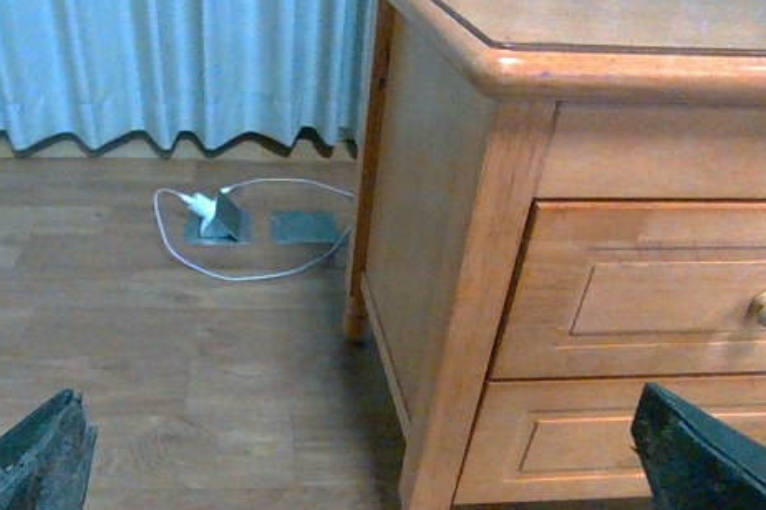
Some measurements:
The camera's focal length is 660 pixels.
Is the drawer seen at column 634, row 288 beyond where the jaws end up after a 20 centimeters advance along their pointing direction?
yep

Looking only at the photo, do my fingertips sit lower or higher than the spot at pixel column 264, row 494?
In the photo, the fingertips appear higher than the spot at pixel column 264, row 494.

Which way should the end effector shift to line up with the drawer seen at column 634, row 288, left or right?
Pretty sure it's right.

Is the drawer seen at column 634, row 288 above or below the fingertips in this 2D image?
The drawer seen at column 634, row 288 appears above the fingertips in the 2D image.

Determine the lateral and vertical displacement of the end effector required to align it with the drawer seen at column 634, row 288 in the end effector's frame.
Move 23.2 centimeters to the right and 16.6 centimeters down.

